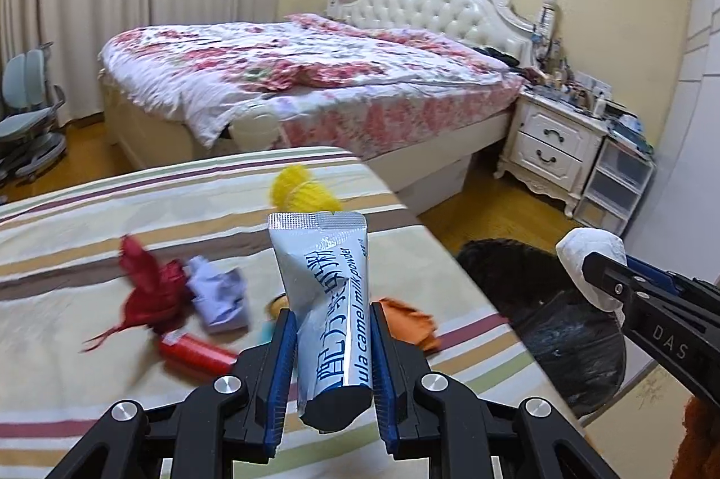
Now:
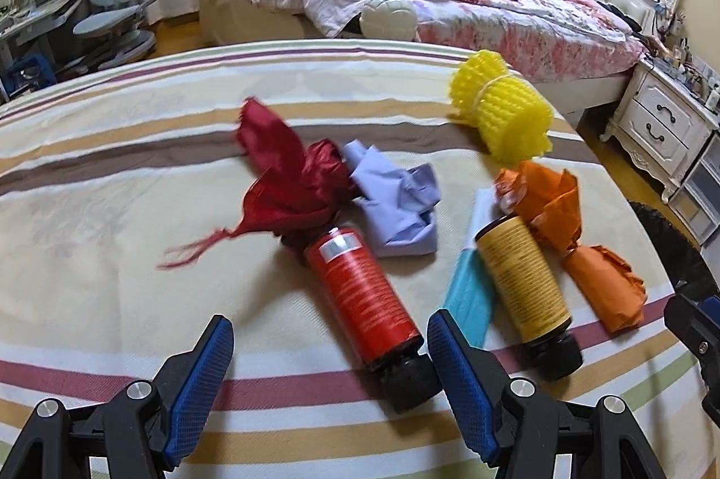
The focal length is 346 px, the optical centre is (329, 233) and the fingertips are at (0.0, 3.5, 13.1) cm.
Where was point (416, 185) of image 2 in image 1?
[230, 283]
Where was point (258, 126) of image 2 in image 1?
[131, 256]
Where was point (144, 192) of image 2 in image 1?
[69, 304]
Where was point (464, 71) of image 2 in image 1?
[276, 184]
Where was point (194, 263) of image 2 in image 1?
[100, 347]
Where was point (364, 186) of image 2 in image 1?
[197, 289]
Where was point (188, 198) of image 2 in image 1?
[97, 306]
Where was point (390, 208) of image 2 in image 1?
[212, 301]
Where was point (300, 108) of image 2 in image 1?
[164, 232]
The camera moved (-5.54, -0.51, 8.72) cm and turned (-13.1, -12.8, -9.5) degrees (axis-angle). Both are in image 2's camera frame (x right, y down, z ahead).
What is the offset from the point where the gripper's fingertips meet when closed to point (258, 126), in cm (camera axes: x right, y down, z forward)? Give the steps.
Match in image 1: (131, 256)
Lens distortion: too large to triangulate
Depth by eye ≈ 17.3 cm
Right of the camera ≈ -3.8 cm
Down from the camera ≈ -5.6 cm
From the fingertips = (right, down, depth) - fingertips = (-3.8, -5.6, 17.3) - (0.0, 3.5, 13.1) = (-3.8, -9.1, 4.2) cm
Is that point where the fingertips would close? no
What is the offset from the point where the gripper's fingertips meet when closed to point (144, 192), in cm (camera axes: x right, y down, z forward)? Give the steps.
Match in image 1: (69, 304)
Lens distortion: too large to triangulate
Depth by eye ≈ 17.2 cm
Right of the camera ≈ -10.3 cm
Down from the camera ≈ -2.3 cm
From the fingertips = (right, down, depth) - fingertips = (-10.3, -2.3, 17.2) - (0.0, 3.5, 13.1) = (-10.3, -5.8, 4.1) cm
Is that point where the fingertips would close? no
